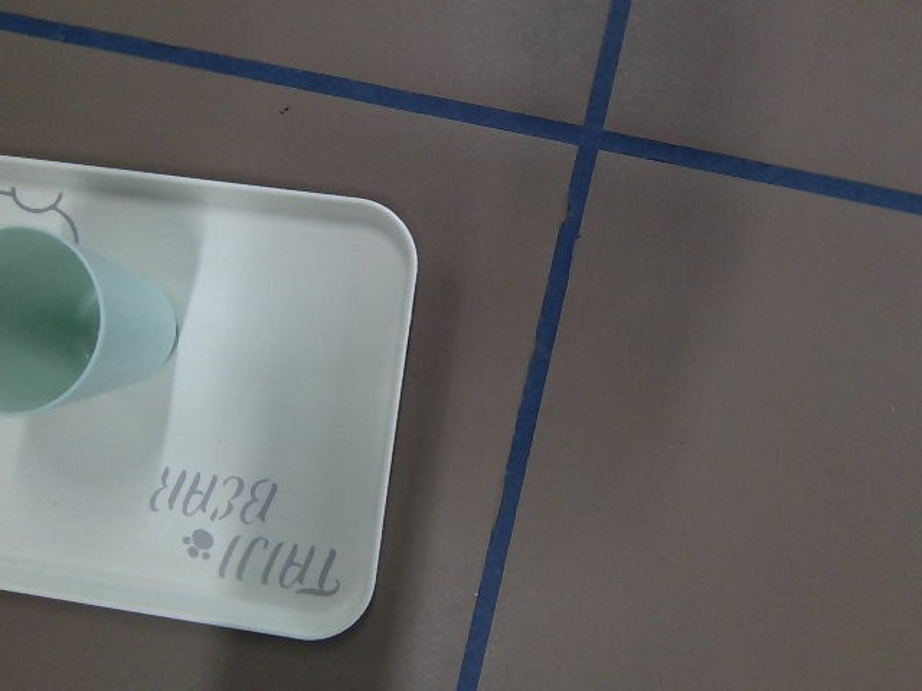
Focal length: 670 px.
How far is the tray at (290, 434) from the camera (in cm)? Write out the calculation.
Actual size ≈ 22.6 cm
Edges: (160, 615), (212, 181)
Size in the image = √((212 - 160)² + (615 - 181)²) = 437 px
Depth = focal length × actual size / size in the image = 670 × 22.6 / 437 = 34.6 cm
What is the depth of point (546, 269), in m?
0.342
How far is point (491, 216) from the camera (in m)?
0.344
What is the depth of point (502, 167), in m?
0.344
